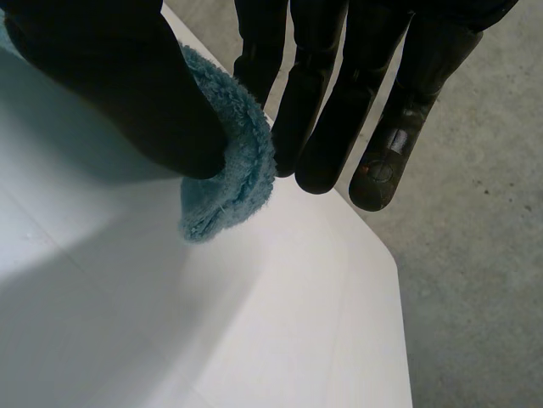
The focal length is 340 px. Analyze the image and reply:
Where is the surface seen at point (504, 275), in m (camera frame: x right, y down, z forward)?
(0.461, 0.146, 0.647)

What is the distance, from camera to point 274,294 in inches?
11.83

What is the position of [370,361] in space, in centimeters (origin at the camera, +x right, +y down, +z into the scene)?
(10.9, 17.1, 35.4)

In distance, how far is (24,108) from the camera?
0.755ft

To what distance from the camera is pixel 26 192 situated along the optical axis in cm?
19.2

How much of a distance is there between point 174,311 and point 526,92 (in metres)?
0.640

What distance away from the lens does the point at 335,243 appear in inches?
19.20

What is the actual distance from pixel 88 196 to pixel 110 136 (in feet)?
0.249

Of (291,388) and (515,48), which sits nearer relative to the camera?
(291,388)

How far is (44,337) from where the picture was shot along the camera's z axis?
0.153 meters

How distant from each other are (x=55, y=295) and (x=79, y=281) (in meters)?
0.015

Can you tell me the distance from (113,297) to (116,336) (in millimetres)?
23

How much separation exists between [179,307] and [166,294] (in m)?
0.012

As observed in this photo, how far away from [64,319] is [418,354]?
79.3 centimetres

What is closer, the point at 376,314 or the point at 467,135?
the point at 376,314

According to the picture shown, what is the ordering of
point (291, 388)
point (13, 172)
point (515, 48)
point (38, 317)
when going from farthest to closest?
1. point (515, 48)
2. point (291, 388)
3. point (13, 172)
4. point (38, 317)

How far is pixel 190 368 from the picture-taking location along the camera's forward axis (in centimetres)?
19.5

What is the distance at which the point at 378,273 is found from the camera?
21.67 inches

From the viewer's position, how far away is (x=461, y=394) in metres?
0.752

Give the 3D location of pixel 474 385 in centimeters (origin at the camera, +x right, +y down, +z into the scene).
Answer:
(45.8, 40.9, 73.5)

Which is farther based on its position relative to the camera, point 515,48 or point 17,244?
point 515,48

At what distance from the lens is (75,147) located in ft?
0.792

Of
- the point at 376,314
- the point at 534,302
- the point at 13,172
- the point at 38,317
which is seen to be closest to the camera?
the point at 38,317
